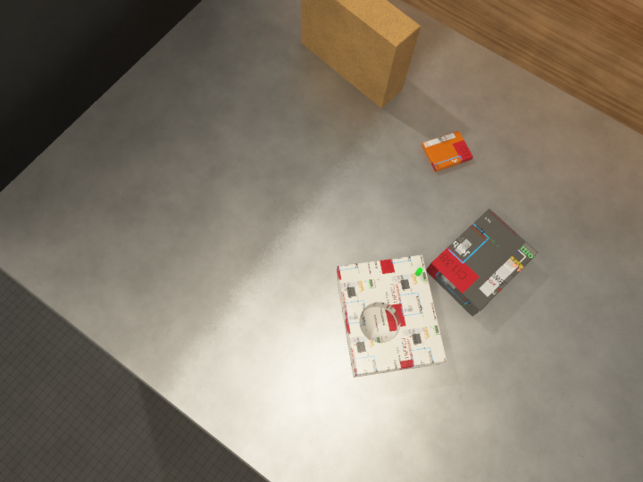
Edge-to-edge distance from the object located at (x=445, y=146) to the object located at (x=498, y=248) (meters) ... 0.076
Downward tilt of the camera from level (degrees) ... 70
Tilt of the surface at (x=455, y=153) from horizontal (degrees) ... 0
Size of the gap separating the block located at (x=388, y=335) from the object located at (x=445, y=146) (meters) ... 0.123
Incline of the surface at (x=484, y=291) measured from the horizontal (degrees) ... 0
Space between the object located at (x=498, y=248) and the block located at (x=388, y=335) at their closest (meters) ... 0.007
